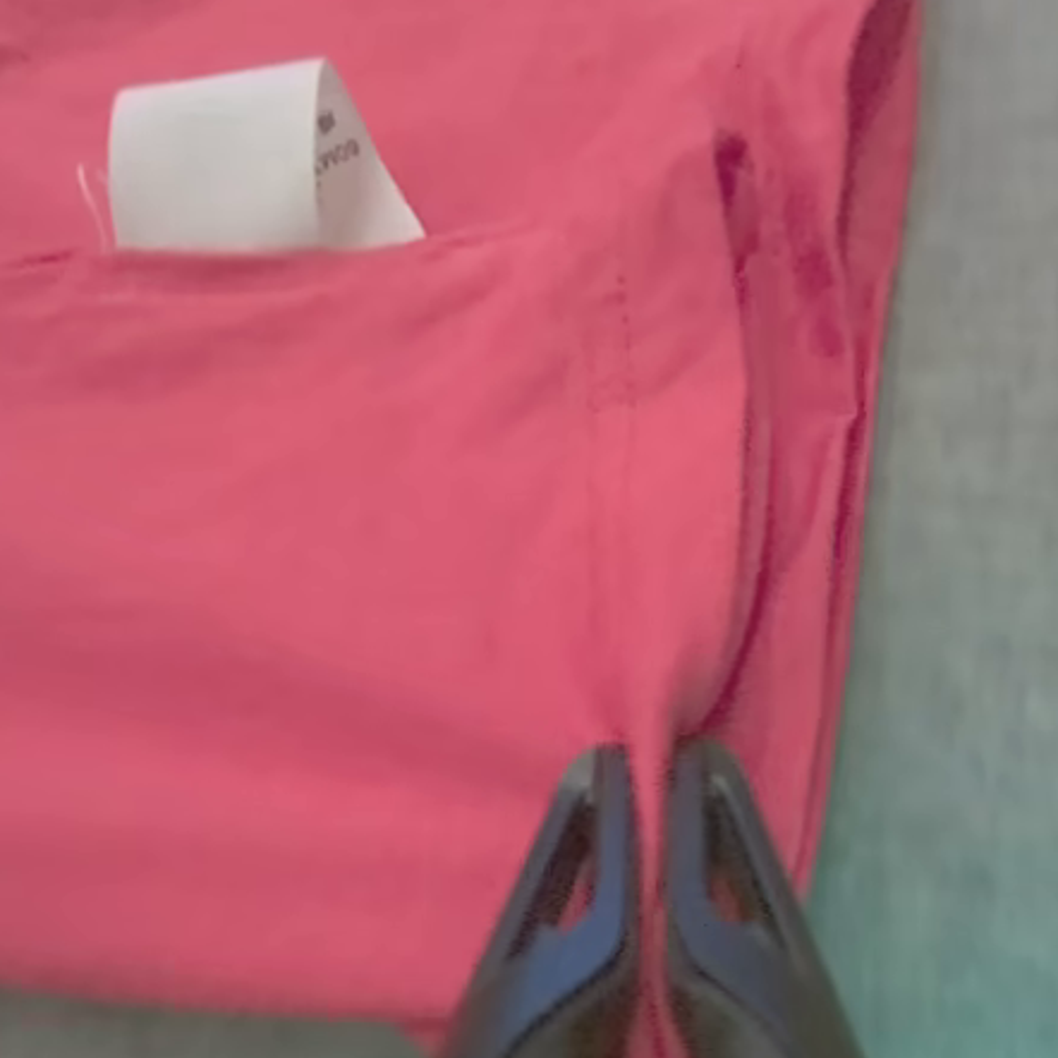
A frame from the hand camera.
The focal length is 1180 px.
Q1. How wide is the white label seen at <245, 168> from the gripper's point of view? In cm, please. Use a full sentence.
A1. For the white label seen at <245, 168>, the width is 2.0 centimetres.

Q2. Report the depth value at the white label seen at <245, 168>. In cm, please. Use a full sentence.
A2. The z-distance from the camera to the white label seen at <245, 168> is 13.9 centimetres.

